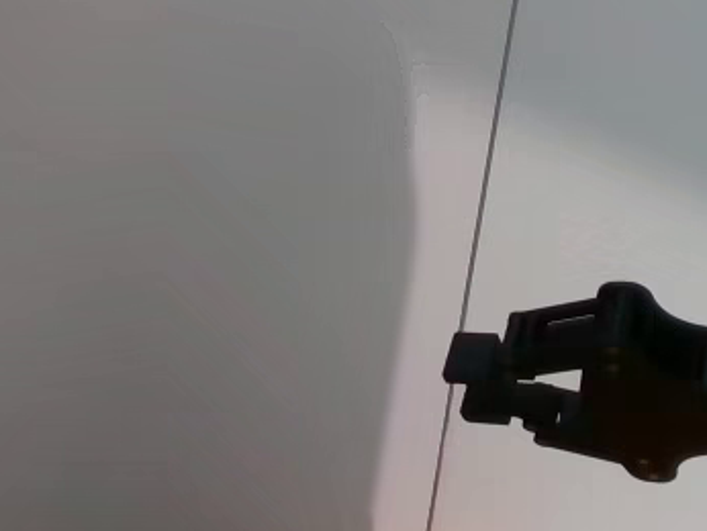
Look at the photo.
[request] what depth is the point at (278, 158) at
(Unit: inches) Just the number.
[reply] 21.5
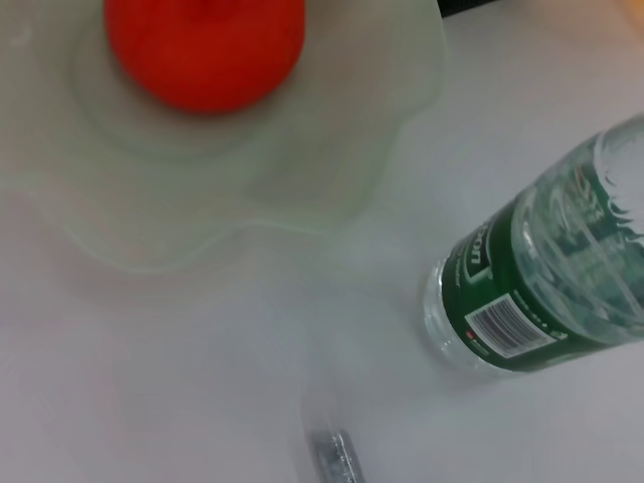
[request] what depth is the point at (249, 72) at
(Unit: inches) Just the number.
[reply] 10.1
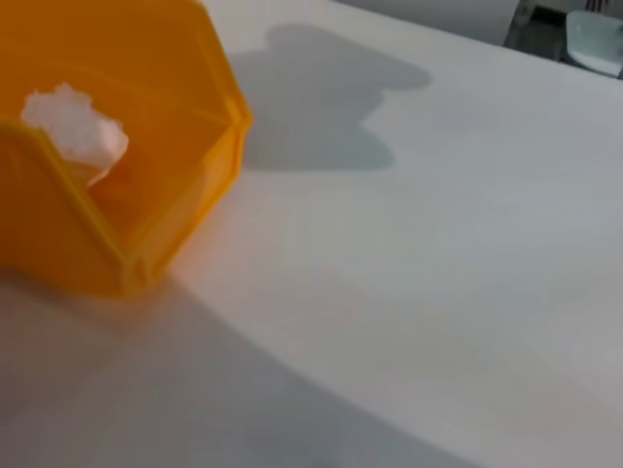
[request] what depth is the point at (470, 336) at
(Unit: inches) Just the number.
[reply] 13.7
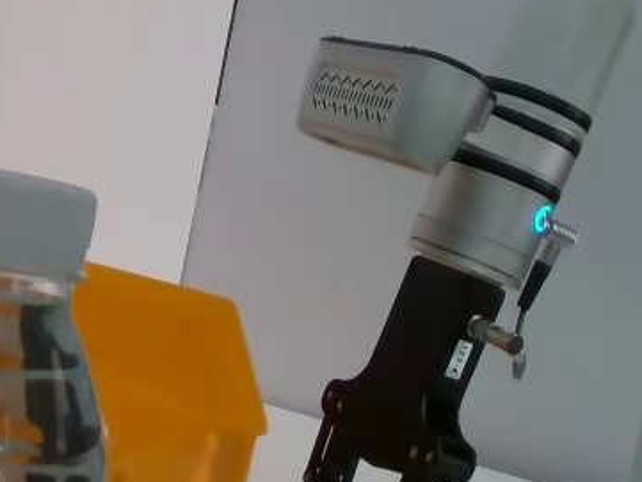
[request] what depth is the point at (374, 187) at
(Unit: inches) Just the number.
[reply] 34.7
